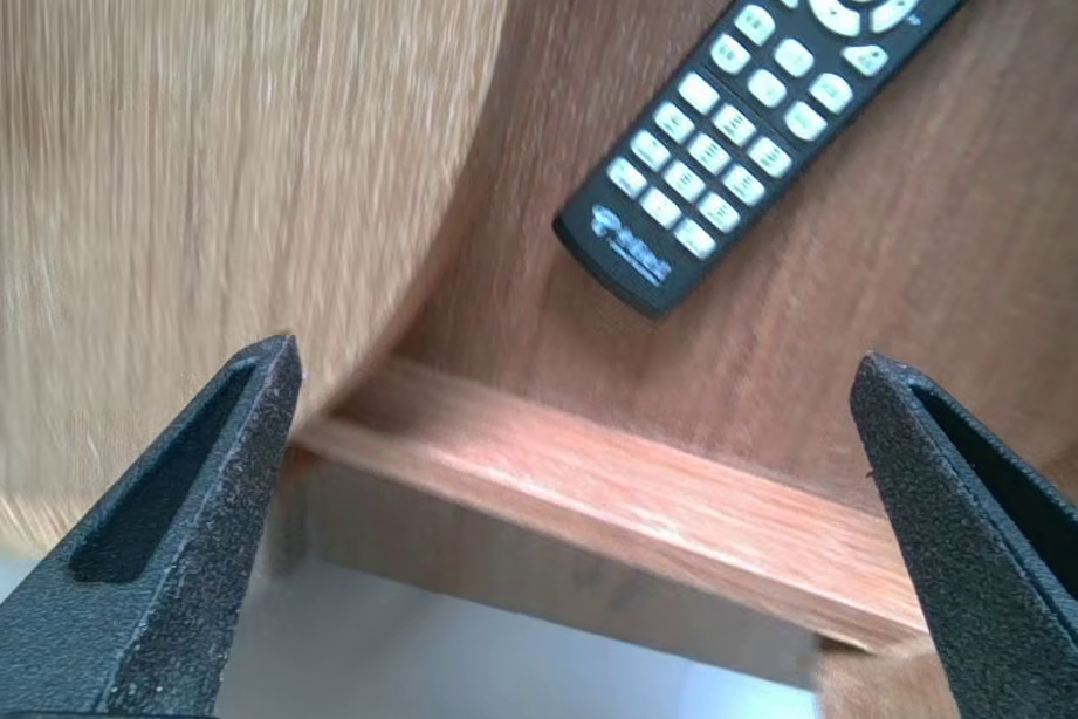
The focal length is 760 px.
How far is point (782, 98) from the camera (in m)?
0.229
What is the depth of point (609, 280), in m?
0.258
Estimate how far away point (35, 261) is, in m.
0.250
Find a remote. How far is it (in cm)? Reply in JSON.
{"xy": [826, 22], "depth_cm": 21.9}
